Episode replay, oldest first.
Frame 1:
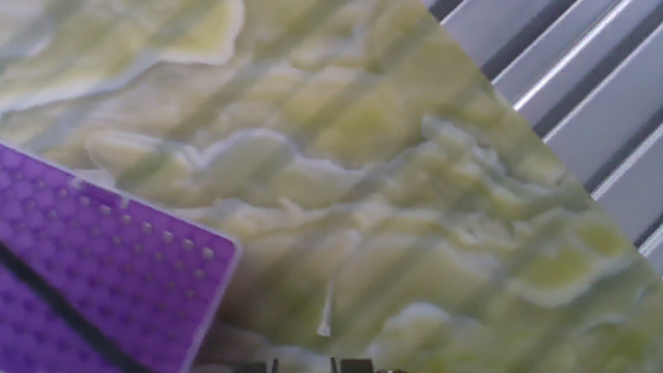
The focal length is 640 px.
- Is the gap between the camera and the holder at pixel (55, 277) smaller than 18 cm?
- No
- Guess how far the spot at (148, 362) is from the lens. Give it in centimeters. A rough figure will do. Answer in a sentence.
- Looking through the camera, the spot at (148, 362) is about 25 cm away.
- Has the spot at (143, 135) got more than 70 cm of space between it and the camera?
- No
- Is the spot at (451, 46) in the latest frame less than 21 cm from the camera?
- No
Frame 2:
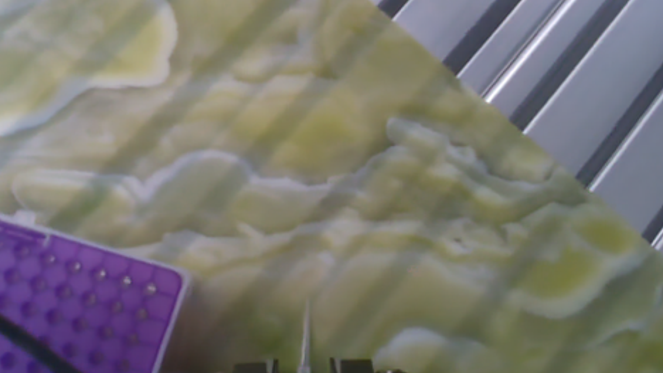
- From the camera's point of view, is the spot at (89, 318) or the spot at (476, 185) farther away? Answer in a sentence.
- Checking the spot at (476, 185) against the spot at (89, 318), the farther from the camera turns out to be the spot at (476, 185).
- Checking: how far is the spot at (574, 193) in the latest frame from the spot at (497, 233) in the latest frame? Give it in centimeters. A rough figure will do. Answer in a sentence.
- Going straight from the spot at (574, 193) in the latest frame to the spot at (497, 233) in the latest frame covers 4 cm.
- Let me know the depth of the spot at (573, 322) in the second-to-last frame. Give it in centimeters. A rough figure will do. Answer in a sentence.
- Seen from the camera, the spot at (573, 322) in the second-to-last frame lies at a depth of 33 cm.
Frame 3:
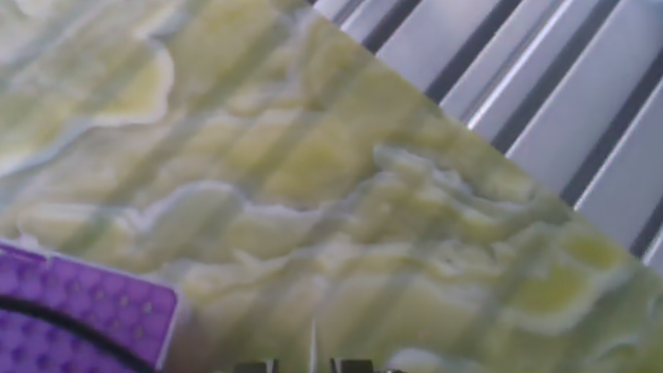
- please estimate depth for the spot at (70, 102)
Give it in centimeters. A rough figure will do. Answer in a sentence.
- From the lens, the spot at (70, 102) is about 29 cm away.
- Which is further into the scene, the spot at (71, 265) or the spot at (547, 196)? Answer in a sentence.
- Between the spot at (71, 265) and the spot at (547, 196), the object deeper in the scene is the spot at (547, 196).
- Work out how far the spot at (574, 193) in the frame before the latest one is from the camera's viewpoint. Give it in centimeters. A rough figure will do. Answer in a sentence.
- By my estimate, the spot at (574, 193) in the frame before the latest one is 30 cm from the camera.
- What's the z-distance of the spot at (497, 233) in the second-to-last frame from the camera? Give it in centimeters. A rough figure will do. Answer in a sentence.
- The distance between the lens and the spot at (497, 233) in the second-to-last frame is 29 cm.
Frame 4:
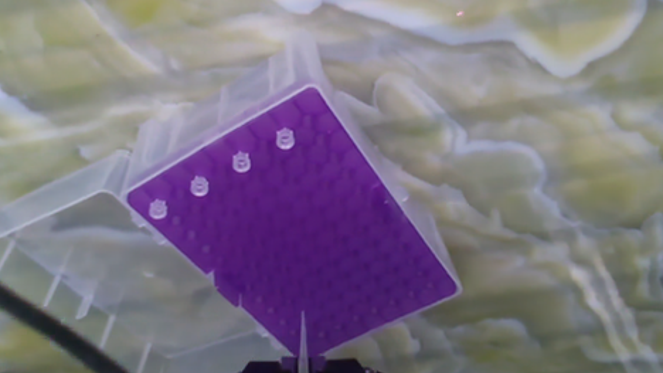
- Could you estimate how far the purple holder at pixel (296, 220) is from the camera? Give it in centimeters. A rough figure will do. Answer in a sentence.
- The z-distance from the camera to the purple holder at pixel (296, 220) is 24 cm.
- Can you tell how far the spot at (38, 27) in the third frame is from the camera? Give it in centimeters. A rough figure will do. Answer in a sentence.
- The depth of the spot at (38, 27) in the third frame is 30 cm.
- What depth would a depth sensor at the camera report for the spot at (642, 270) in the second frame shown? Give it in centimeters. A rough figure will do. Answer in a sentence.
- The photo places the spot at (642, 270) in the second frame shown at a depth of 29 cm.
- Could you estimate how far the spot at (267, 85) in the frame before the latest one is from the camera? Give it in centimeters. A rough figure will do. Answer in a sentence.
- The distance from the camera to the spot at (267, 85) in the frame before the latest one is 31 cm.
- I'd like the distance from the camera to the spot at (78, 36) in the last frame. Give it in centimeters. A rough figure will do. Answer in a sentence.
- The spot at (78, 36) in the last frame appears at a camera distance of 23 cm.
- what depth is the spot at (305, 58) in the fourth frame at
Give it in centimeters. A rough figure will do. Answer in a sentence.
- The spot at (305, 58) in the fourth frame lies at roughly 23 cm from the camera.
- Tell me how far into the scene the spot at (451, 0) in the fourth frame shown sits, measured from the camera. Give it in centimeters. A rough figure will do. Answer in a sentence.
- The camera's distance to the spot at (451, 0) in the fourth frame shown comes out to 24 cm.
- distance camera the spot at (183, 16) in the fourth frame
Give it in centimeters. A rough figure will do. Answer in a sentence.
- The depth of the spot at (183, 16) in the fourth frame is 23 cm.
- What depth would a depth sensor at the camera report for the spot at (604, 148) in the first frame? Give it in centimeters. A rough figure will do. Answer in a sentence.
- The z-distance from the camera to the spot at (604, 148) in the first frame is 34 cm.
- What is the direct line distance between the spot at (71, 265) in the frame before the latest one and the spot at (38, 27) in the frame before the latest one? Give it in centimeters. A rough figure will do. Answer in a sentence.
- The spot at (71, 265) in the frame before the latest one and the spot at (38, 27) in the frame before the latest one are 13 cm apart.
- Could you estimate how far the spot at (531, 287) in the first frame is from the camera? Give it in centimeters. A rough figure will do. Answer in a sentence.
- The distance between the lens and the spot at (531, 287) in the first frame is 33 cm.
